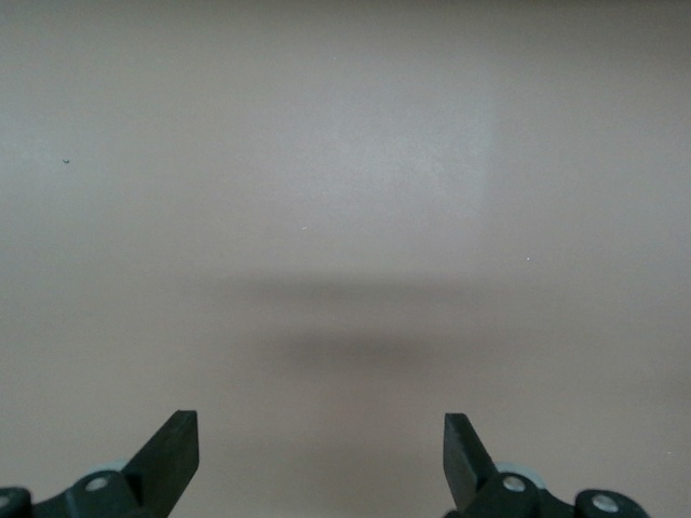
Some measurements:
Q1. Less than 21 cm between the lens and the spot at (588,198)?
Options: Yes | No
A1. No

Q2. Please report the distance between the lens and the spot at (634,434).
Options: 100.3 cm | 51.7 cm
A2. 51.7 cm

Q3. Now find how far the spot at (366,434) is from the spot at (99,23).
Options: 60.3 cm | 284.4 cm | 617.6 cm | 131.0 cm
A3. 60.3 cm

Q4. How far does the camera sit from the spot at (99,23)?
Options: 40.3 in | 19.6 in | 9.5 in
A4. 19.6 in

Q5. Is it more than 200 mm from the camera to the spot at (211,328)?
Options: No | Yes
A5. Yes

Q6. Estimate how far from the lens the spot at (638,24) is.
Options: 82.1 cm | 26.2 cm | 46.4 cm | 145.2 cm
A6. 46.4 cm

